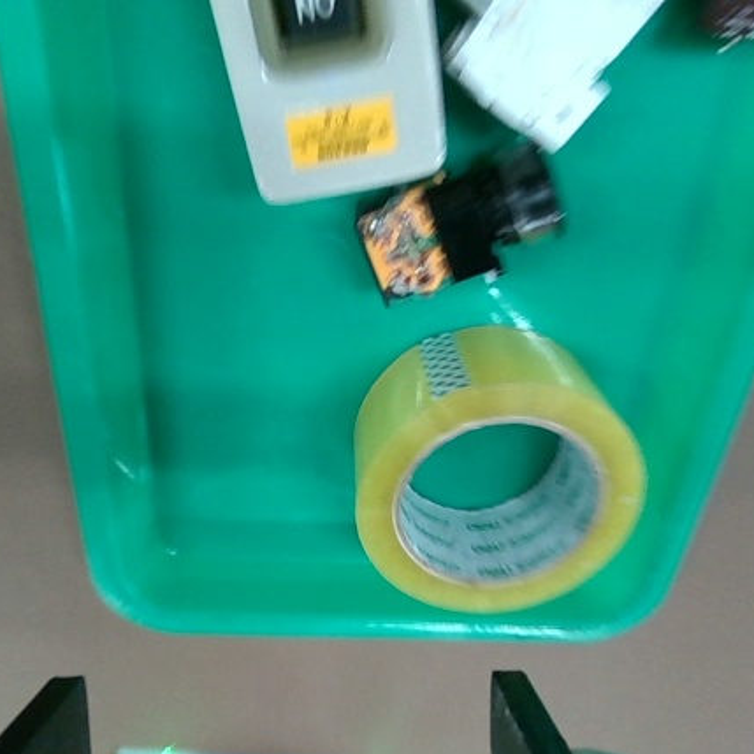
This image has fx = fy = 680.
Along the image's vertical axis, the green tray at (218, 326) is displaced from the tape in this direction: up.
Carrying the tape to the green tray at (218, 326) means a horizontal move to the left in the frame.
